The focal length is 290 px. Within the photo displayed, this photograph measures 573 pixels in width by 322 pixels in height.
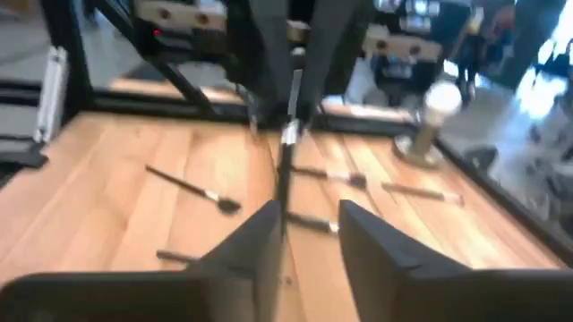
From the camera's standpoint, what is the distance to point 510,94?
4270 millimetres

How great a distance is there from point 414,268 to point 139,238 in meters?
0.316

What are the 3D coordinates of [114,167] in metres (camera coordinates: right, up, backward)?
(-0.236, -0.007, -0.401)

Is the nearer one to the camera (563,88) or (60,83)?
(60,83)

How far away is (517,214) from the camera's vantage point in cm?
46.6

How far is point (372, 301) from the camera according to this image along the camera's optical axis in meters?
0.077

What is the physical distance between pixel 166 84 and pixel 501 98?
5407 millimetres

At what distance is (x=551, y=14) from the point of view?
369.2 centimetres

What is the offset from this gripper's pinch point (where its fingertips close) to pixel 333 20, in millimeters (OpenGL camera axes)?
(11, 81, -16)

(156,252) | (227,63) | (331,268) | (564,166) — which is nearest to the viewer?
(227,63)

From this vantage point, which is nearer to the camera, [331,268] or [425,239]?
[331,268]

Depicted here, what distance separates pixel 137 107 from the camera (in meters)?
0.530

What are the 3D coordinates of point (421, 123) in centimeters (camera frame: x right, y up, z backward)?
(26.8, 7.6, -56.4)

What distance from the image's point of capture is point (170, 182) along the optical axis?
0.397 meters

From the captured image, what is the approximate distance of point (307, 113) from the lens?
9.9 cm

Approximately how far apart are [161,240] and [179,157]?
164mm

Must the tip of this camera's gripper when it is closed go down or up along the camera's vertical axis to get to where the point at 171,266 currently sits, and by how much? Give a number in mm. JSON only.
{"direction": "down", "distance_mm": 86}

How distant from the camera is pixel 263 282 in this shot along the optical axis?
6.5cm

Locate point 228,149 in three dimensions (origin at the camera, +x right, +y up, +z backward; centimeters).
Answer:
(-9.3, 2.2, -49.2)

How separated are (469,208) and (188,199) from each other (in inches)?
17.25

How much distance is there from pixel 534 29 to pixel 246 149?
502.1 centimetres

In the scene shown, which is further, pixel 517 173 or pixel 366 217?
pixel 517 173

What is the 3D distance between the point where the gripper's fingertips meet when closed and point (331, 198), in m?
0.328

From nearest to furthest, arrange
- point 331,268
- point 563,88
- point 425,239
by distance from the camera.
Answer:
point 331,268 < point 425,239 < point 563,88

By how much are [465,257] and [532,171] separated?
2.985 meters

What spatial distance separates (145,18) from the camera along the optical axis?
14.7 cm

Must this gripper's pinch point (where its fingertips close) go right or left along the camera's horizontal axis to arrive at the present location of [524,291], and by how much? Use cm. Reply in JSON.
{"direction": "right", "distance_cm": 1.9}
